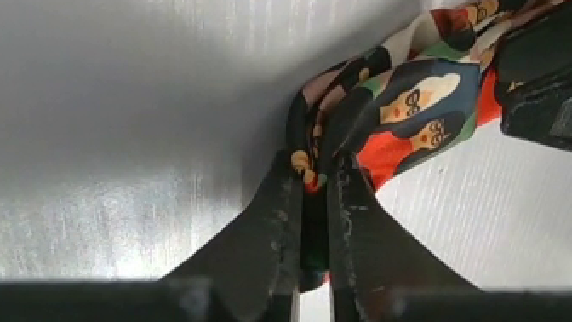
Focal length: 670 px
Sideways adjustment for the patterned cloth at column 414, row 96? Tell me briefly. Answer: It's 2.4 centimetres to the right.
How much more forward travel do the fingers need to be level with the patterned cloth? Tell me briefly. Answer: 0.9 centimetres more.
